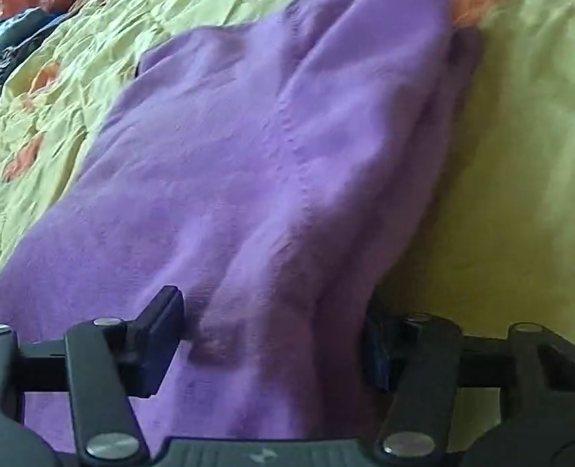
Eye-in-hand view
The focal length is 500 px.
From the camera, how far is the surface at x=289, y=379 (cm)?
Somewhere near 11.1 centimetres.

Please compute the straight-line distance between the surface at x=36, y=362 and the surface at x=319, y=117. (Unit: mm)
Straight line: 118 millimetres.

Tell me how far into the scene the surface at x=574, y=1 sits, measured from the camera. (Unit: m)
Its depth is about 0.167 metres.

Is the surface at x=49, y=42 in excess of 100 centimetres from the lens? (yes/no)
No.

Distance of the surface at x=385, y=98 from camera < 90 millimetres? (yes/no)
No.

